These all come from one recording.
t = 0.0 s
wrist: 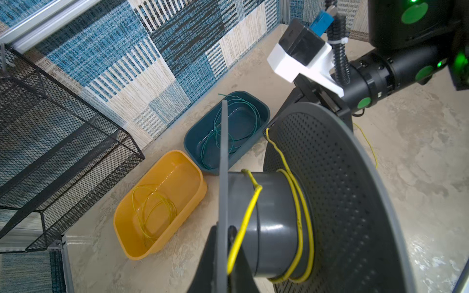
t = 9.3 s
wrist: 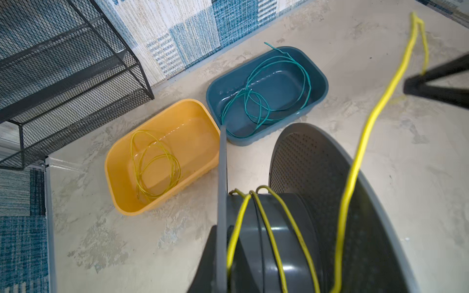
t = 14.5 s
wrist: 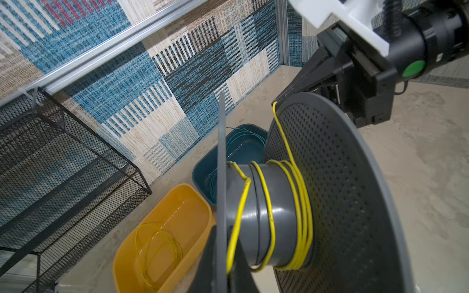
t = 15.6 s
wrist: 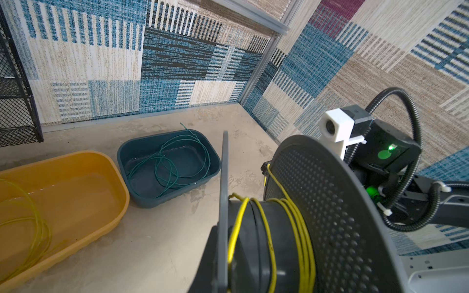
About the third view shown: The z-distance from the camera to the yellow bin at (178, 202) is 481 mm.
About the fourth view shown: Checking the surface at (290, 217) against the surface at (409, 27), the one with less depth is the surface at (290, 217).
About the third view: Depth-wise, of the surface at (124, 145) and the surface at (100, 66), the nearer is the surface at (100, 66).
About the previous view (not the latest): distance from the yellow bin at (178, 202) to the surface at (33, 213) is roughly 362 mm
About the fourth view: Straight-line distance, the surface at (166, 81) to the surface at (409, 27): 765 mm.
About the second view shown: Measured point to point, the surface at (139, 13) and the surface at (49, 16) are 159 mm apart.
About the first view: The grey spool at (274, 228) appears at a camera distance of 117 mm.
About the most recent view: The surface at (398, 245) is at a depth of 624 mm.
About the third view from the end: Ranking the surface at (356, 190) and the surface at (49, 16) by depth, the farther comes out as the surface at (49, 16).
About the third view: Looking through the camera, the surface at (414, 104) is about 453 mm away.
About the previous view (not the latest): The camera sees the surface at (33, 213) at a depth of 424 mm.
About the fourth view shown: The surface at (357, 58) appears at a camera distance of 581 mm.
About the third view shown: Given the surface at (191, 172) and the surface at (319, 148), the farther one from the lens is the surface at (191, 172).
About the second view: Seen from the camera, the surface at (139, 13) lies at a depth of 370 mm.
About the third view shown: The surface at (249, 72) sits 735 mm from the camera.
